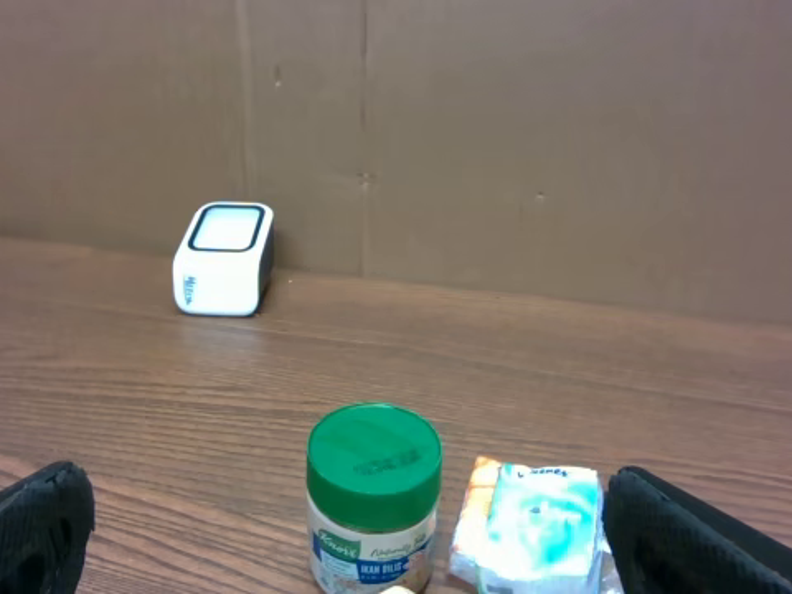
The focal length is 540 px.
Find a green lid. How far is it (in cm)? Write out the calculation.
Location: (377, 454)
Edge pixels: (307, 468), (441, 468)
Apparent span = 441 - 307 = 134 px
Actual span: about 6.2 cm
Distance from the camera = focal length * actual span / apparent span = 540 * 6.2 / 134 = 25.0 cm
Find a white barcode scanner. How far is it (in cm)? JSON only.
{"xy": [221, 261], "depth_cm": 53.8}
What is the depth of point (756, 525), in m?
0.316
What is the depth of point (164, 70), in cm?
62.6
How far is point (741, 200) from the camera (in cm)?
51.0
